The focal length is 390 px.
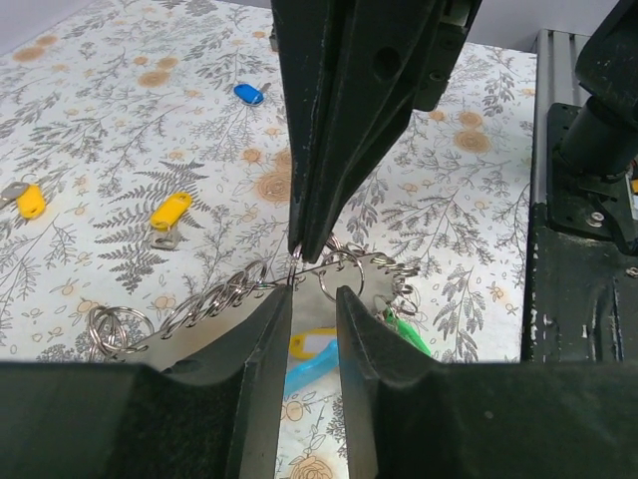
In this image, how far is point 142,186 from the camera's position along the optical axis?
1.248 feet

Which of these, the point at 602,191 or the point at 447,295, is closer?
the point at 447,295

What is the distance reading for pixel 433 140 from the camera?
0.425 metres

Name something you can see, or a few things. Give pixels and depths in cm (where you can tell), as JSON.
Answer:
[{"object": "green key", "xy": [409, 334]}, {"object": "keyring", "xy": [223, 295]}, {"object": "blue key", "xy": [249, 92], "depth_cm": 47.1}, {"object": "loose yellow key", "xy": [170, 212], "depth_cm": 35.1}]

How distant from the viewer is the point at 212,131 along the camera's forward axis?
1.421 ft

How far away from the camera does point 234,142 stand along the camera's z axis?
42.1 centimetres

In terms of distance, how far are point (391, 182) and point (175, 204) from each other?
8.17 inches

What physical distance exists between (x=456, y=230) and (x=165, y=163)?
0.296 meters

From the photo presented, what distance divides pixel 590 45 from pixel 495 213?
15.2 centimetres

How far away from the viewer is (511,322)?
0.294 meters

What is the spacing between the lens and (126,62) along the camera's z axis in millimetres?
524

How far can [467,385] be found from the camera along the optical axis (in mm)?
34

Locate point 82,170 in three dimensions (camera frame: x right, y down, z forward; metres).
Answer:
(-0.246, -0.076, 0.394)

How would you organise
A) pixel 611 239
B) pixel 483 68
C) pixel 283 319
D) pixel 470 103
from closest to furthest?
pixel 283 319 → pixel 611 239 → pixel 470 103 → pixel 483 68

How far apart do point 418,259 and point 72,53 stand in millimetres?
557

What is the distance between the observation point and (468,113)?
457 millimetres

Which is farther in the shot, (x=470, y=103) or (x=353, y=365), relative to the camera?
(x=470, y=103)

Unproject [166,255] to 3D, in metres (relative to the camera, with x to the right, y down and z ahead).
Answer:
(-0.132, 0.010, 0.330)
